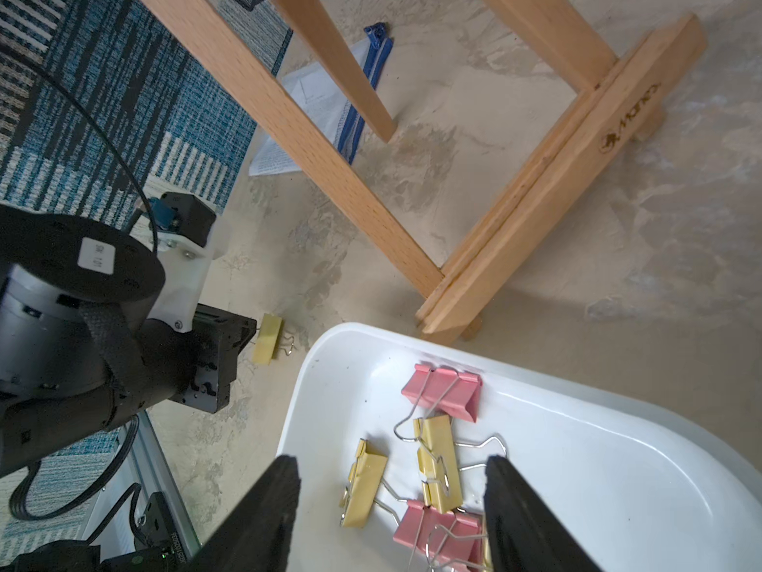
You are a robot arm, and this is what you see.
I'd like the distance from the camera to the yellow binder clip at (x=266, y=339). Measure in cm. Digits only.

37.1

Which way is the yellow binder clip at (x=266, y=339) from the fingertips, left or right, and how far? Measure in cm.

14.2 to the left

